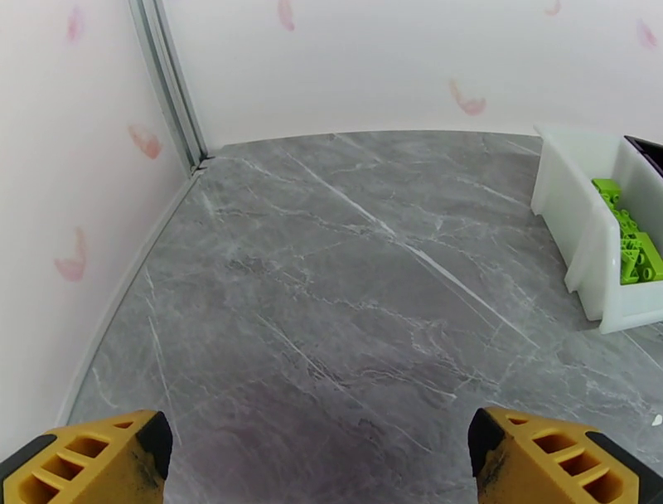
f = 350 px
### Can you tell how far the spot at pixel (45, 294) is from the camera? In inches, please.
About 10.0 in.

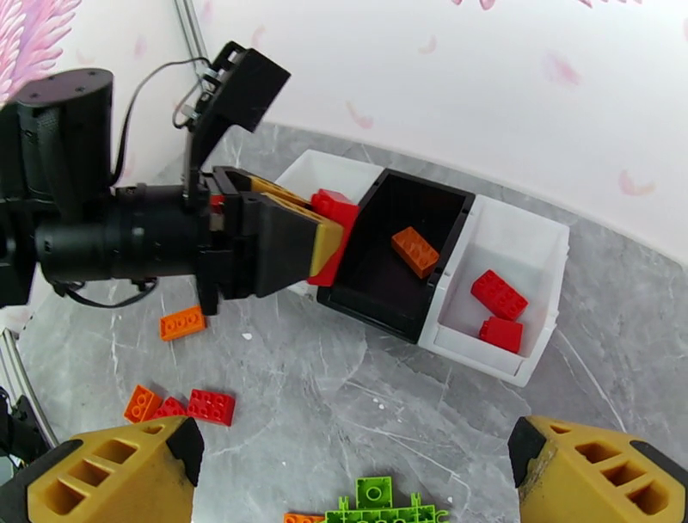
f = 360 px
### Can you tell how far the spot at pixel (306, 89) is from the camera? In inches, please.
About 24.8 in.

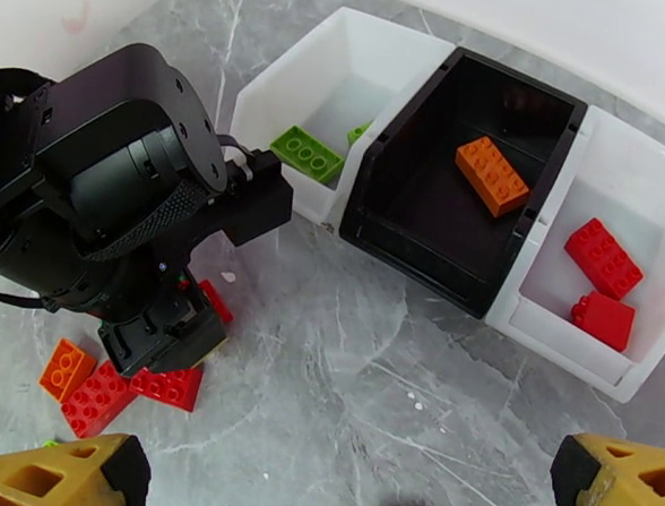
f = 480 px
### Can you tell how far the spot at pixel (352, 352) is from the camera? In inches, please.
About 13.1 in.

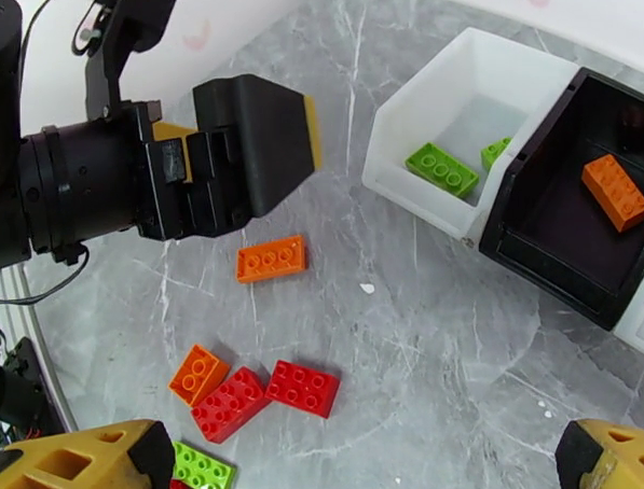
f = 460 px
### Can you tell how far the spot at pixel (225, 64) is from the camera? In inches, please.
About 25.0 in.

